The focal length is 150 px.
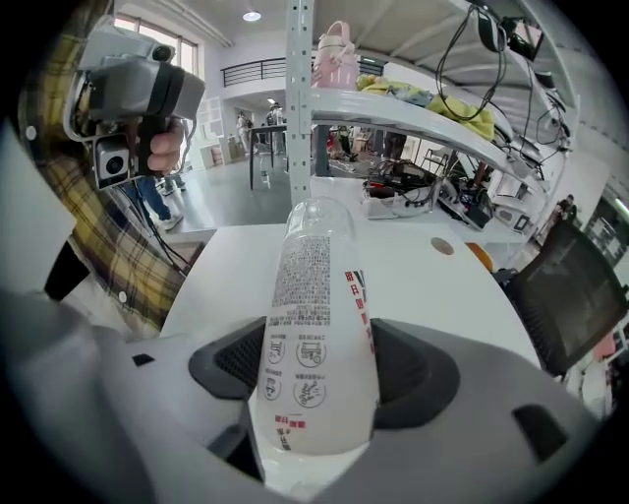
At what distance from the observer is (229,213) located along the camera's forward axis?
1345 mm

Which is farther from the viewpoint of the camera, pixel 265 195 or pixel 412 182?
pixel 265 195

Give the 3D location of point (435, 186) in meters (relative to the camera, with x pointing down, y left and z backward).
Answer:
(-0.276, -0.534, -0.548)

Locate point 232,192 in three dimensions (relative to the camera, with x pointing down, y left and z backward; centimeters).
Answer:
(-71.9, 114.6, -173.0)

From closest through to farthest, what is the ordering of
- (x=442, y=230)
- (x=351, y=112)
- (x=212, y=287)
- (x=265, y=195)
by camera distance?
(x=212, y=287) < (x=351, y=112) < (x=442, y=230) < (x=265, y=195)

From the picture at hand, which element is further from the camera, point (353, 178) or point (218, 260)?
point (353, 178)

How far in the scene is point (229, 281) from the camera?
0.723ft

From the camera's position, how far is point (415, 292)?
20.8 cm

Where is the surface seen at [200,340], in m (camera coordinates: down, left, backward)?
(0.126, 0.162, -0.149)

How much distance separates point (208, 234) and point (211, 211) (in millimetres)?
408

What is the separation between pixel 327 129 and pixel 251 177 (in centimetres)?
118.2

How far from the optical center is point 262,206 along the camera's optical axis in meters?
1.462

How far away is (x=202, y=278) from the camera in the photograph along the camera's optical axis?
0.718 feet

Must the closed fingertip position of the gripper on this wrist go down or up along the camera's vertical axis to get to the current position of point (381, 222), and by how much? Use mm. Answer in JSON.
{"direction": "up", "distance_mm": 112}

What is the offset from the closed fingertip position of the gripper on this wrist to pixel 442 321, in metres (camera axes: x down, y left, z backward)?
(0.058, -0.191, -0.063)

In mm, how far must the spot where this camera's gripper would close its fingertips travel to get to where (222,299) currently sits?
169

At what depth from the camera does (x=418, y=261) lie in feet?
0.841

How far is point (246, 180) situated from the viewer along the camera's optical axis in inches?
80.74

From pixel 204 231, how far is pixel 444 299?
5.063 ft

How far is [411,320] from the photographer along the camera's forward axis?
0.177 metres

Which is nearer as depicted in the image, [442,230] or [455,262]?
[455,262]

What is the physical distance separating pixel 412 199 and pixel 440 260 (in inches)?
14.26

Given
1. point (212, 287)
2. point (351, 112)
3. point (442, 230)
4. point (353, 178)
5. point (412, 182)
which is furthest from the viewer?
point (353, 178)

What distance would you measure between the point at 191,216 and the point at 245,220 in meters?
0.747

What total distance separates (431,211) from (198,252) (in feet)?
5.718

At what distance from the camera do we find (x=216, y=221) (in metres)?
1.223

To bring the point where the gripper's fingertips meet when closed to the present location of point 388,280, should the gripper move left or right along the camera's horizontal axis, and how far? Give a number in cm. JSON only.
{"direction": "right", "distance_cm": 12.1}
